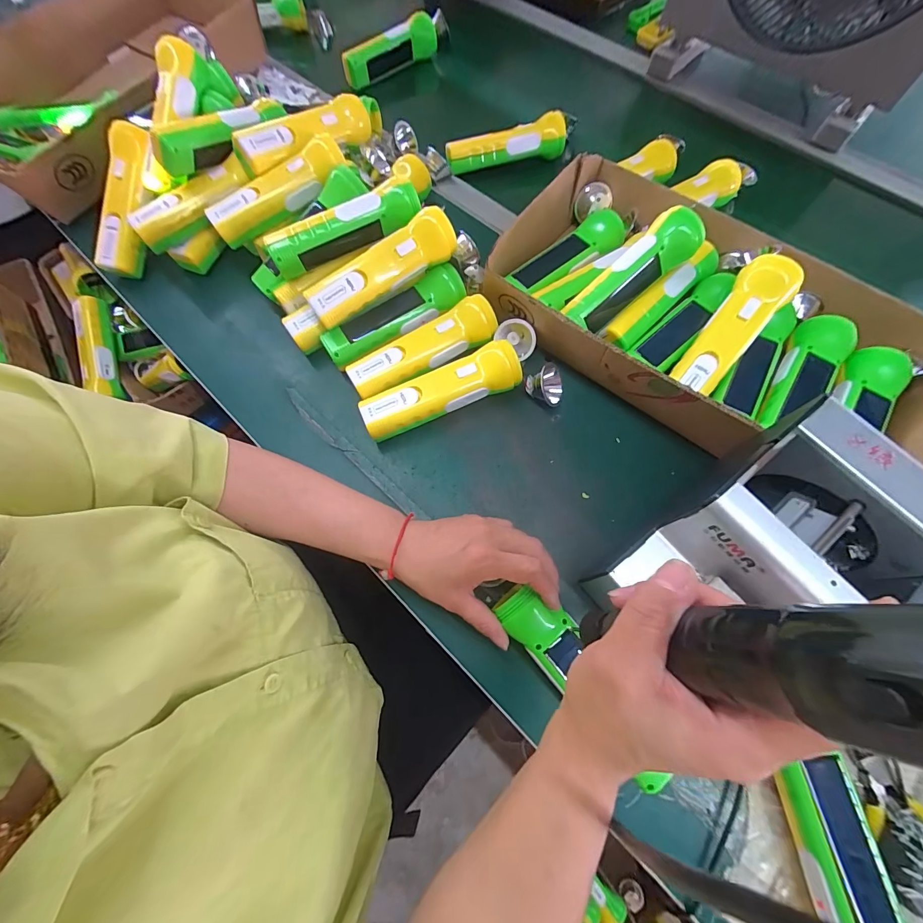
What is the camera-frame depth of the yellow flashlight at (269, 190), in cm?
44.0
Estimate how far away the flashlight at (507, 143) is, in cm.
55.1
